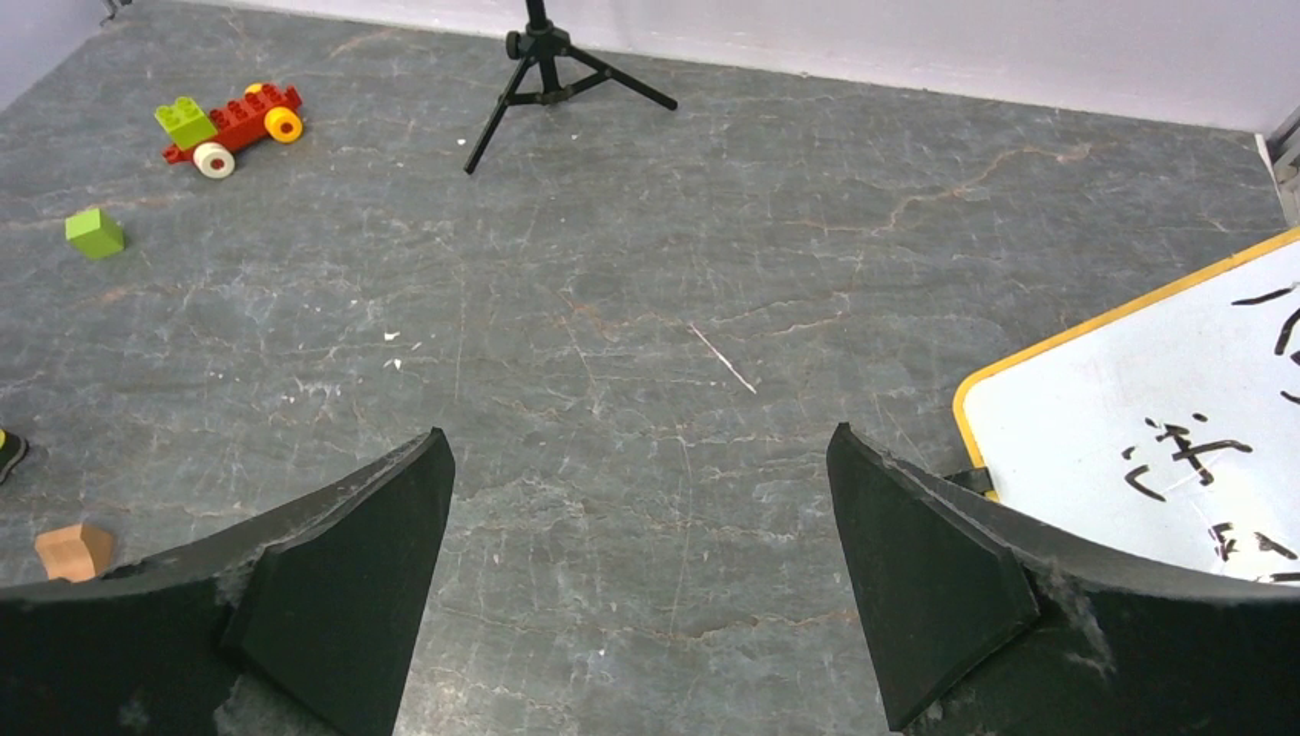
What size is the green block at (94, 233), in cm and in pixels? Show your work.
Actual size ≈ 3.6 cm
Opposite edges: (85, 210), (103, 256)
Apparent size = √((103 - 85)² + (256 - 210)²) = 49 px
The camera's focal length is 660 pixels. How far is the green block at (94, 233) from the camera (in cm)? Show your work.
Depth = focal length × actual size / apparent size = 660 × 3.6 / 49 = 48.5 cm
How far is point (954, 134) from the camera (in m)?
0.54
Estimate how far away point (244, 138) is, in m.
0.57
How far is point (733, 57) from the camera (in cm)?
60.8
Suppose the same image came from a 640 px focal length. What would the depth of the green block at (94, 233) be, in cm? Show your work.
Depth = focal length × actual size / apparent size = 640 × 3.6 / 49 = 47.0 cm
